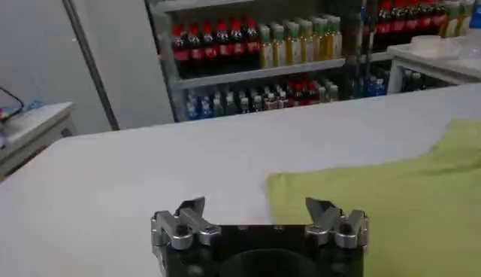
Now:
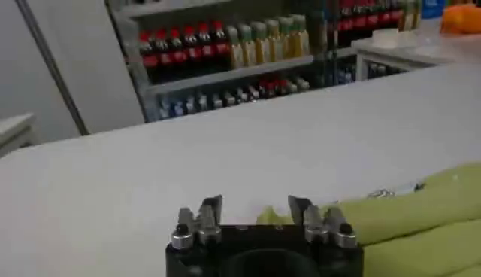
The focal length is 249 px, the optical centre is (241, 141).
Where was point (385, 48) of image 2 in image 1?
[424, 56]
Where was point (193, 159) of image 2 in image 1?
[227, 163]
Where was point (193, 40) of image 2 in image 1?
[224, 37]
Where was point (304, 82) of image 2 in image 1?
[332, 85]
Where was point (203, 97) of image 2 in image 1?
[230, 94]
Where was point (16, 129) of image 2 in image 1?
[58, 116]
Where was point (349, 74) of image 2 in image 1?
[381, 80]
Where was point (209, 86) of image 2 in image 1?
[237, 84]
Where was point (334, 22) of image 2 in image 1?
[371, 25]
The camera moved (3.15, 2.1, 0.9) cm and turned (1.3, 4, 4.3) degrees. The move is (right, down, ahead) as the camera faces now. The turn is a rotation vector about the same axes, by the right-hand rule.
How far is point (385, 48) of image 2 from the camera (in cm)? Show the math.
In image 1: (424, 56)
Lens distortion: small
Corrected for the turn = (424, 56) rotated by (-1.3, -4, -4.3) degrees = (391, 54)
Disparity in x = 391 - 385 = 6 px, too small to triangulate
Estimated depth ≈ 97.2 cm
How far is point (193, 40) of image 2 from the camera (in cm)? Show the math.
In image 1: (224, 37)
Lens distortion: small
Corrected for the turn = (224, 37) rotated by (-1.3, -4, -4.3) degrees = (199, 45)
Disparity in x = 199 - 193 = 6 px, too small to triangulate
Estimated depth ≈ 122.1 cm
